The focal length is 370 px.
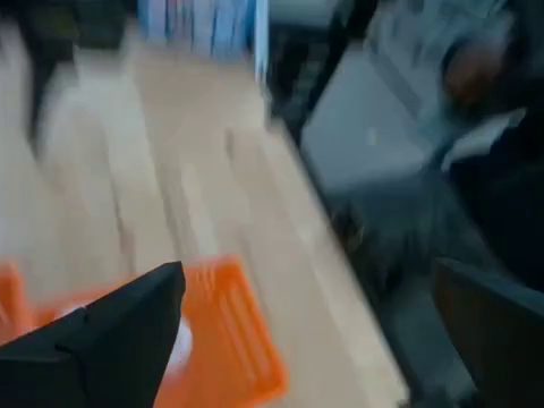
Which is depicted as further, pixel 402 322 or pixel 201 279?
pixel 402 322

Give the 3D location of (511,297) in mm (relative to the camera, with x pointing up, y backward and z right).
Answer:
(-20, -76, 51)

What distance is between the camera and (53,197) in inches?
13.25

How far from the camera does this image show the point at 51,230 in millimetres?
319

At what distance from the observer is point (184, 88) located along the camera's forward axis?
0.481 m

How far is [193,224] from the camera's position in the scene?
36.6 cm

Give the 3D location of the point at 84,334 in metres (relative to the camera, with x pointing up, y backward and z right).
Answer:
(-0.023, -0.063, -0.033)

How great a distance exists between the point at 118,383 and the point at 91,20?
266 millimetres

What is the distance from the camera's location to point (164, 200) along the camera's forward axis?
37.3 cm

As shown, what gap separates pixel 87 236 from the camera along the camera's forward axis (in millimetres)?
326

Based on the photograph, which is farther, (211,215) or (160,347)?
(211,215)

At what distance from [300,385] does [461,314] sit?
251 mm

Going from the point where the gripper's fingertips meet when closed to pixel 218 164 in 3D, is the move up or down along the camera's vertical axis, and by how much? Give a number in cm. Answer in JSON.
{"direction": "up", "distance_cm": 6.5}

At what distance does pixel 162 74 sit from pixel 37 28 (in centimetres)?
26.0

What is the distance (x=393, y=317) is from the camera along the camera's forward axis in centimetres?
37.4

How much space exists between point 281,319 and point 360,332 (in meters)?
0.082

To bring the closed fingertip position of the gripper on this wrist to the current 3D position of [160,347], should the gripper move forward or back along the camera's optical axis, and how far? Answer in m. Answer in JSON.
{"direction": "back", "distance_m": 0.021}

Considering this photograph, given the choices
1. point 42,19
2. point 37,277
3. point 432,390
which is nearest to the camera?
point 42,19

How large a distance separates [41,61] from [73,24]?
3.2 centimetres

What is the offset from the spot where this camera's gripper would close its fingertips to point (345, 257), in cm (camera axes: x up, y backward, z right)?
(-3.9, -29.1, 6.9)

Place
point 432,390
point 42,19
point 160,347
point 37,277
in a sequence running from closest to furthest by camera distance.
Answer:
point 160,347 < point 42,19 < point 37,277 < point 432,390

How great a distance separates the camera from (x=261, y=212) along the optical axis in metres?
0.401

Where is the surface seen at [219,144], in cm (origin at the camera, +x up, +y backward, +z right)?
(7.1, -44.2, -6.3)

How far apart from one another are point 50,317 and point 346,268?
10.72 inches

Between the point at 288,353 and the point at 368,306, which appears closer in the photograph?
the point at 288,353

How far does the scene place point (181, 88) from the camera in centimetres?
48.0

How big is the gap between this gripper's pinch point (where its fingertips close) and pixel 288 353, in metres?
0.238
